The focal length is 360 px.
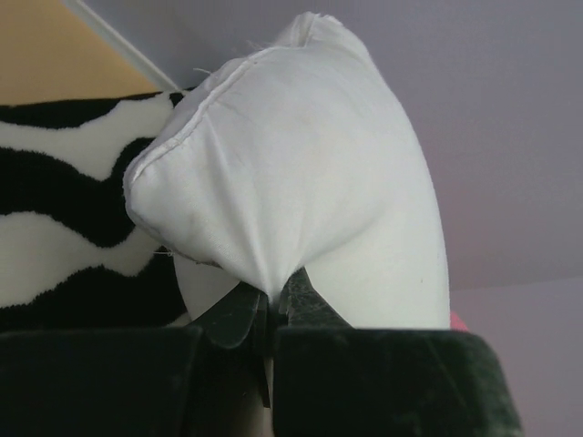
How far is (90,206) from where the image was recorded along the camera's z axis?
0.866ft

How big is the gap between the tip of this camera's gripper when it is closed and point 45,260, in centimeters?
17.8

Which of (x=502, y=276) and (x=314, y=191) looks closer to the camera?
(x=314, y=191)

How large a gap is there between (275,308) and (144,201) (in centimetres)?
5.4

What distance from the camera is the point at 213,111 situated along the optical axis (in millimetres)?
127

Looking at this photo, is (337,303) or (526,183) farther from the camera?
(526,183)

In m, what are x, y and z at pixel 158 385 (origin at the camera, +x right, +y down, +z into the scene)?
(-0.012, 0.014, 0.032)

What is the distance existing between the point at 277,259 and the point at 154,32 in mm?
504

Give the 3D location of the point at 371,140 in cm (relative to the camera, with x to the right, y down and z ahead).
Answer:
(3.3, -3.6, 15.4)

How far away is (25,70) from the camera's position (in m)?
0.377

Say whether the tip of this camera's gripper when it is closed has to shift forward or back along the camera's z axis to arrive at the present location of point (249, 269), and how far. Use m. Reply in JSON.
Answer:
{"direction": "back", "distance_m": 0.042}

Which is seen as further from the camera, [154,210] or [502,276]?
[502,276]

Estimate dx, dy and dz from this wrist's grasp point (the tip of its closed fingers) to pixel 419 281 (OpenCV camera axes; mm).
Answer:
(66, 12, 22)

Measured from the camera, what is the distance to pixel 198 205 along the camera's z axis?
0.370ft

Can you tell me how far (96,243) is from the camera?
26.0cm

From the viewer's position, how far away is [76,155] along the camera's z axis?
273mm

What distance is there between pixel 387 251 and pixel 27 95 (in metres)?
0.412

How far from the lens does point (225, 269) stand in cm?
10.9

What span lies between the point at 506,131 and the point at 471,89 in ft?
0.342

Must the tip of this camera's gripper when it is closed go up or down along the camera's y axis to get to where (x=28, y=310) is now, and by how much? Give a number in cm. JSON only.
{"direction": "down", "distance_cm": 3.8}

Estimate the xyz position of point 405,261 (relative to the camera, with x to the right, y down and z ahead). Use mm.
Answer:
(52, 18, 165)

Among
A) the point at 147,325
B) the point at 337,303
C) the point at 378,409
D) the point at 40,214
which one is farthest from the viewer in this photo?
the point at 147,325

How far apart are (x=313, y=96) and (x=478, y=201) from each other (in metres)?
0.644

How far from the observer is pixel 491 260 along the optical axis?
85.8cm

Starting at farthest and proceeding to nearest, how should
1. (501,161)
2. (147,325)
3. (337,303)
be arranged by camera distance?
(501,161), (147,325), (337,303)

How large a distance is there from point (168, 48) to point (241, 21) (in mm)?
122

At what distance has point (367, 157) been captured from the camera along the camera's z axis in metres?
0.148
